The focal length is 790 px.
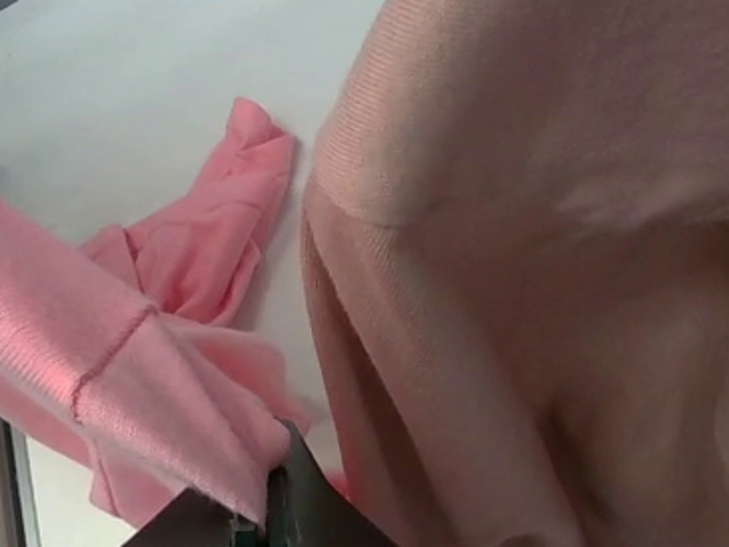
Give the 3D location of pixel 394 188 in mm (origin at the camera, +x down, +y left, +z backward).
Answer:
(-13, -4, -122)

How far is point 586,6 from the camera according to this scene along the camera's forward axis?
0.356 ft

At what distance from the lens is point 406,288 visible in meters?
0.135

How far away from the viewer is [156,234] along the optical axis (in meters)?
0.506

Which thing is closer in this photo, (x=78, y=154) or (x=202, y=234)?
(x=202, y=234)

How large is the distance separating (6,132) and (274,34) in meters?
0.240

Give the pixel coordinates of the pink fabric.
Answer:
(26, 324)

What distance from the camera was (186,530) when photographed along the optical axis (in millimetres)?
87

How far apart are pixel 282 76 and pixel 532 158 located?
1.530ft

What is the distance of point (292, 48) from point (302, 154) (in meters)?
0.099

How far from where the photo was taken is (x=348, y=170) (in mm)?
123

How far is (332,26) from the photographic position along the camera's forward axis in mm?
582

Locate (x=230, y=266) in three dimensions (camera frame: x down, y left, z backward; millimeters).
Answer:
(-4, 82, -476)

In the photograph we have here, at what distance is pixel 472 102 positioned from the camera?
0.379 ft

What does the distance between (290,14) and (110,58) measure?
157 mm

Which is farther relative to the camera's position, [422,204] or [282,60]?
[282,60]

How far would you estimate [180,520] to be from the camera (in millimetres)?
90

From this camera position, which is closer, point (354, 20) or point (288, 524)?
point (288, 524)
